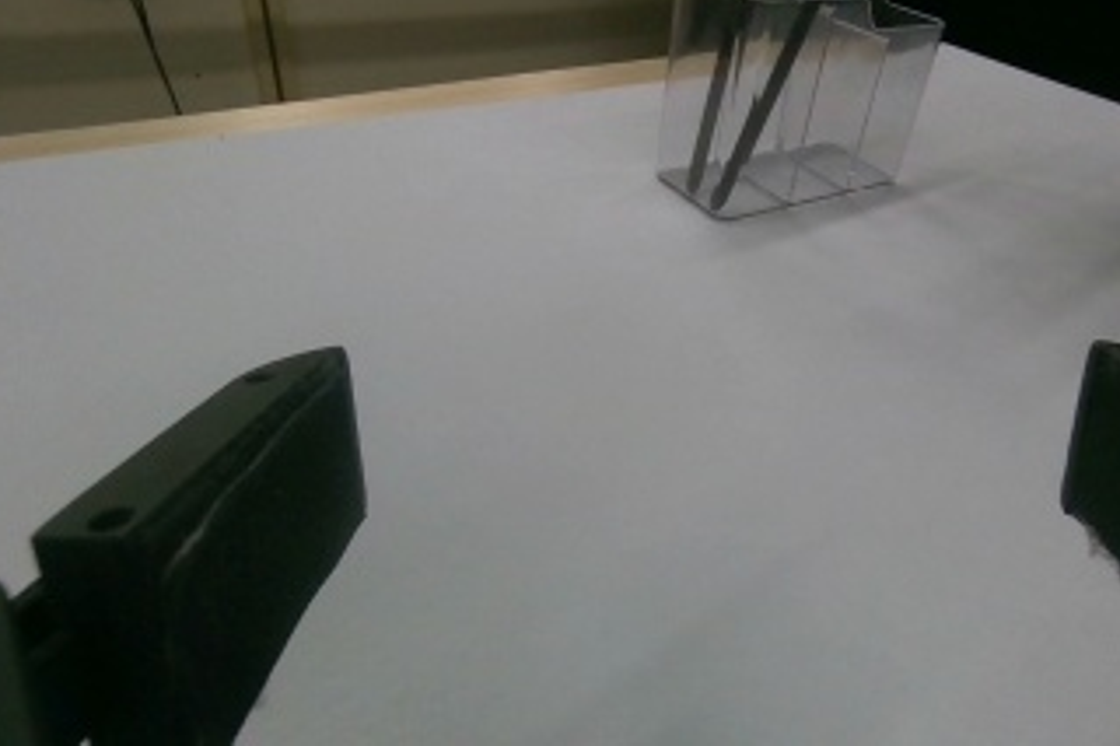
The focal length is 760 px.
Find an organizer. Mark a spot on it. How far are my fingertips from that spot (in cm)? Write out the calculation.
Where the fingertips would meet: at (703, 376), depth: about 11.4 cm
Organizer: at (796, 99), depth: about 33.6 cm
Ahead = object depth - fingertip depth = 33.6 - 11.4 = 22.2 cm
Right of the fingertips: about 6.0 cm
Down from the fingertips: about -10.8 cm
Straight-line distance = sqrt(ahead^2 + right^2 + down^2) = sqrt(22.2^2 + 6.0^2 + (-10.8)^2) = 25.4 cm
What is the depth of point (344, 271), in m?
0.294
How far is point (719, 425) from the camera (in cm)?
24.3
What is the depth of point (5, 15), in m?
1.108
